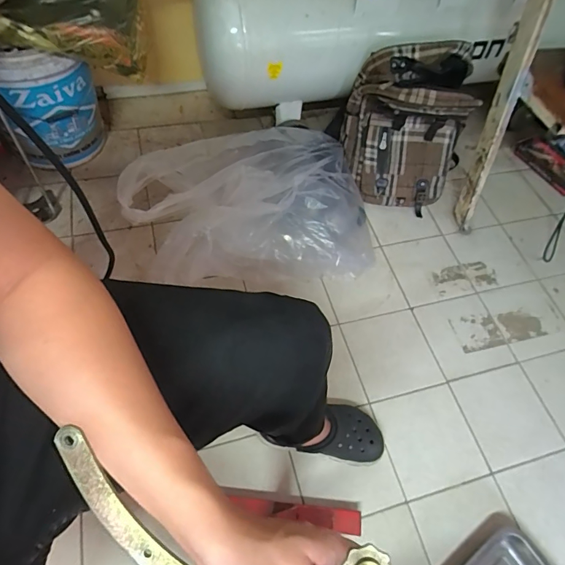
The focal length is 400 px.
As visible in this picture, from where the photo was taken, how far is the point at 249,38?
0.91 m

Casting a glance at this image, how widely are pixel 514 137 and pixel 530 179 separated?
0.648 feet

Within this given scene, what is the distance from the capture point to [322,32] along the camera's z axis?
0.95 metres

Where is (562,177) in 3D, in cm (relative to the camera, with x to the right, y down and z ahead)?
(82.8, -31.1, 118.7)

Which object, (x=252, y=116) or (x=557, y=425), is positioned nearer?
(x=557, y=425)

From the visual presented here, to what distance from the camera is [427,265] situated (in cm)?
106.2

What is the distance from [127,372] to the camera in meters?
0.28

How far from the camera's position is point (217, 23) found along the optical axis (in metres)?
0.90

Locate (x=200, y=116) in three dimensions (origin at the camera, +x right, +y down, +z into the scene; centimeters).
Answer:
(-26.2, -53.2, 128.8)

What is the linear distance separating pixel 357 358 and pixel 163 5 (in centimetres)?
103.5

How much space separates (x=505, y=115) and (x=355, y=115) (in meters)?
0.35

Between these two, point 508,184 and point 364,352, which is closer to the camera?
point 364,352

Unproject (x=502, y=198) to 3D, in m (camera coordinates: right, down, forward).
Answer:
(0.645, -0.246, 1.178)

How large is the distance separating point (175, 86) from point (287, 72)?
1.515 feet

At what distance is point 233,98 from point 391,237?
0.57 meters

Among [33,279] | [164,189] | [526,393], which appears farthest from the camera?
[164,189]

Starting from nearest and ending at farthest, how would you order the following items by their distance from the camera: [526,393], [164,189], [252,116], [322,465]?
[322,465], [526,393], [164,189], [252,116]

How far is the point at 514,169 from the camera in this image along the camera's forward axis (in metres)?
1.26

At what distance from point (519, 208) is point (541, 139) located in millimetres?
272

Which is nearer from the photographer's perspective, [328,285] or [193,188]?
[193,188]

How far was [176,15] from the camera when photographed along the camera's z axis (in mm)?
1073

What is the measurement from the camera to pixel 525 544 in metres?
0.71

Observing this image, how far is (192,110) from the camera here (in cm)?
129.5
